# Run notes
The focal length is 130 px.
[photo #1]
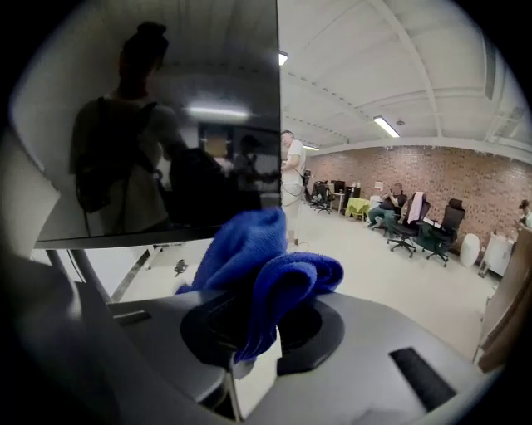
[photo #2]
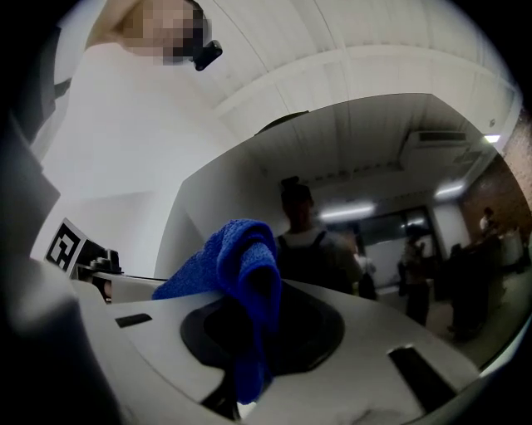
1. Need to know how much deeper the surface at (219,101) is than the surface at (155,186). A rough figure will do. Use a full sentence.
The depth gap between the surface at (155,186) and the farther surface at (219,101) is 0.6 m.
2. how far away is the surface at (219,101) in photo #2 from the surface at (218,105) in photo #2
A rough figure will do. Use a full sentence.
Going straight from the surface at (218,105) in photo #2 to the surface at (219,101) in photo #2 covers 0.1 m.
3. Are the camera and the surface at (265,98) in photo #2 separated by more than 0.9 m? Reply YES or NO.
YES.
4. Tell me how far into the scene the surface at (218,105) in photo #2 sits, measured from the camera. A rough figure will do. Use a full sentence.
The z-distance from the camera to the surface at (218,105) in photo #2 is 1.1 m.
